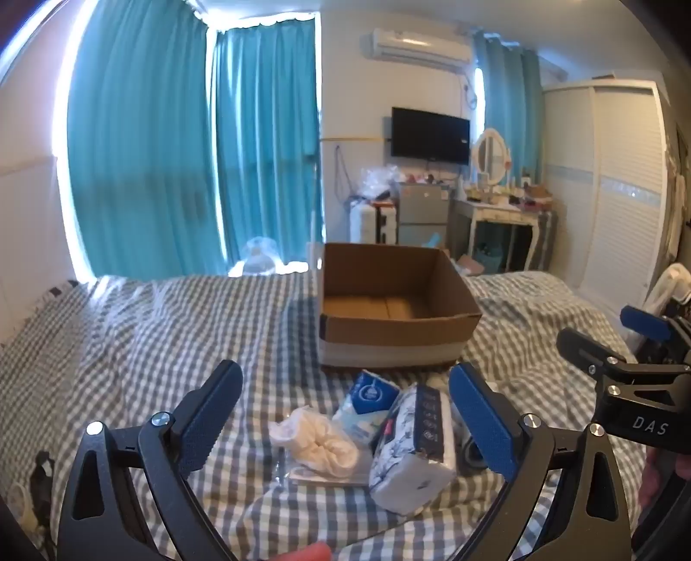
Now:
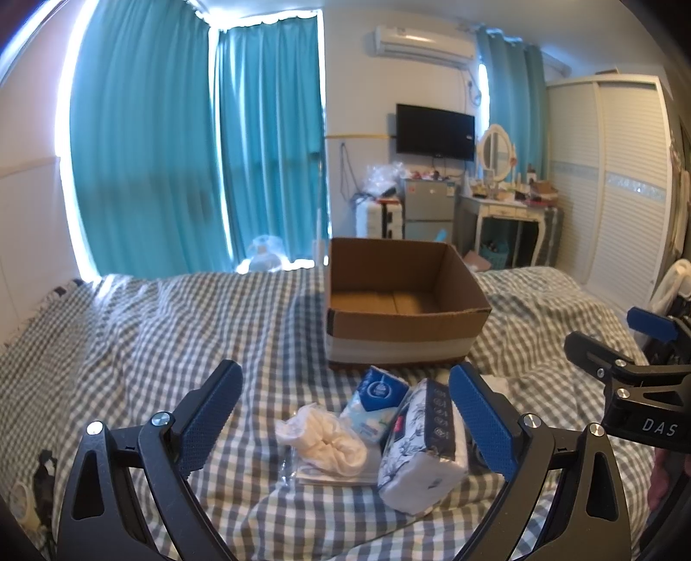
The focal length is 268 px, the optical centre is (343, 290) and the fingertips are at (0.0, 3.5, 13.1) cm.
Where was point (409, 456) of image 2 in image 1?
[398, 457]
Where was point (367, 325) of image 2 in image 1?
[358, 330]
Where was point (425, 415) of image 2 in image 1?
[415, 418]
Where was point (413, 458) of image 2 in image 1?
[403, 460]
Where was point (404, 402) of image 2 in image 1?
[395, 406]
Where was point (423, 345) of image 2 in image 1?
[414, 350]
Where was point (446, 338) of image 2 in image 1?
[437, 342]
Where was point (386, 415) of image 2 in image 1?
[377, 418]
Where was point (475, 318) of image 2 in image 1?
[466, 323]
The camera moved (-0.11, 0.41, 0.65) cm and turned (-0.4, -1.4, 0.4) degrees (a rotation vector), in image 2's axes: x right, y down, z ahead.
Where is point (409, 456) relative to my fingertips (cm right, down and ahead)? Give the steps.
In image 1: (398, 457)
Lens distortion: too large to triangulate
Depth by eye ≈ 16.6 cm
Right of the camera ≈ 4.9 cm
Down from the camera ≈ 12.2 cm
From the fingertips = (right, down, depth) − fingertips = (4.9, 12.2, 16.6) − (0.0, 3.5, 13.1) = (4.9, 8.7, 3.5) cm
Is that point where the fingertips would close? no
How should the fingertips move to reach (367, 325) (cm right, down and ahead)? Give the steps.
In image 1: (358, 330)
Lens distortion: small
Corrected for the turn = (358, 330) rotated by (0.4, 1.4, -0.4) degrees = (365, 328)
Disparity in y = 328 − 325 = 3 px, too small to triangulate
Depth by eye ≈ 29.8 cm
Right of the camera = (x − centre x) × depth / focal length = (367 − 343) × 29.8 / 268 = 2.7 cm
Down from the camera = (y − centre y) × depth / focal length = (325 − 290) × 29.8 / 268 = 3.9 cm
From the fingertips = (right, down, depth) − fingertips = (2.7, 3.9, 29.8) − (0.0, 3.5, 13.1) = (2.7, 0.4, 16.7) cm
Is that point where the fingertips would close? no
